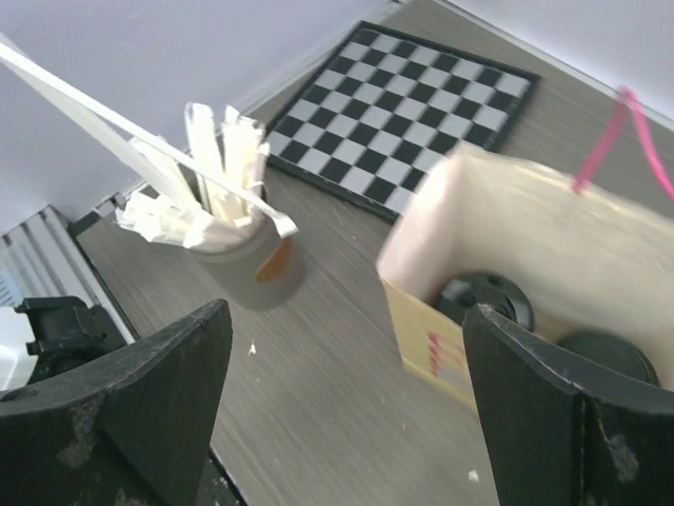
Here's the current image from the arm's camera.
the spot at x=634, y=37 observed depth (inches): 22.9
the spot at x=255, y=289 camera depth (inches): 20.2
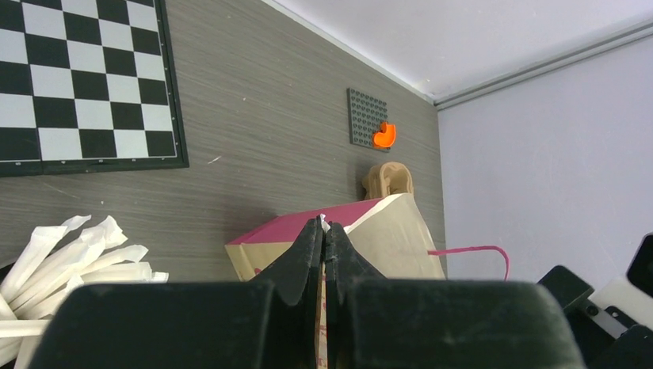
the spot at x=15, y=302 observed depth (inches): 9.6
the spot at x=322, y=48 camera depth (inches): 28.8
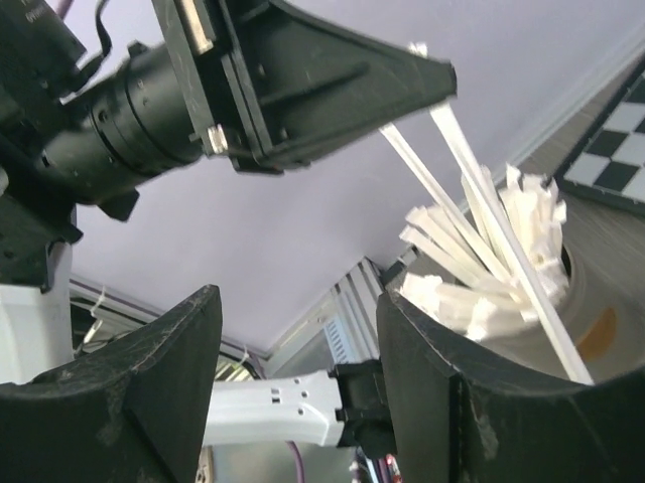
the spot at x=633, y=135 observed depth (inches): 19.4
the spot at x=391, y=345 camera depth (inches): 4.9
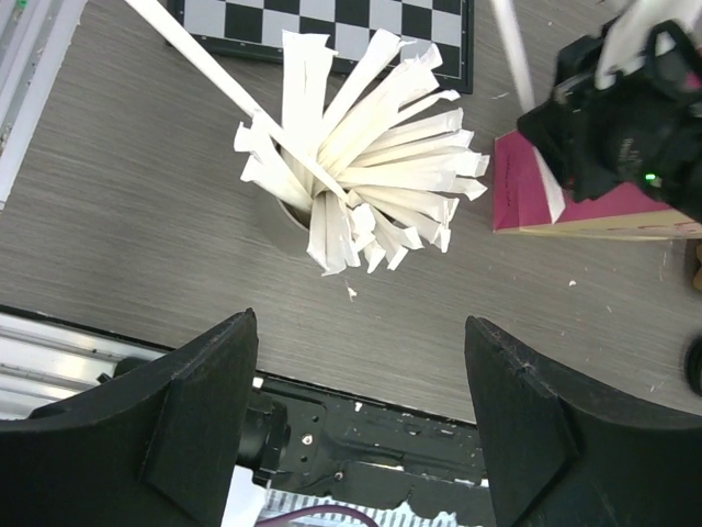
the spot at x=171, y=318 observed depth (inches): 17.7
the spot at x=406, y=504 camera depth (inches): 19.7
